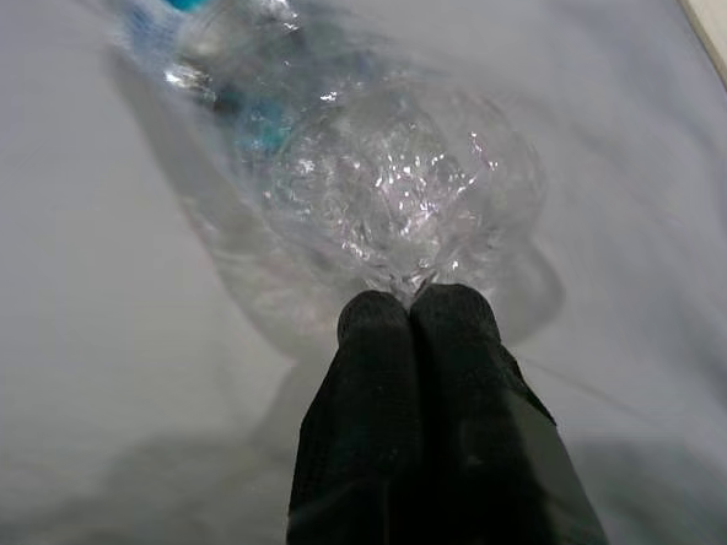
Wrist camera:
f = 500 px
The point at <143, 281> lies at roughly 15.3 centimeters from the camera.
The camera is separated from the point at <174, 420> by 14.3 centimeters.
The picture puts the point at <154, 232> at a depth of 15.6 centimeters.
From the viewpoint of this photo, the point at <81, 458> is 14.3 centimeters away.
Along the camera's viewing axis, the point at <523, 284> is 13.7 centimeters out.
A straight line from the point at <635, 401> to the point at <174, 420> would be 12.8 centimeters long.
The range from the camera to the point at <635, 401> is 13.2 centimeters.
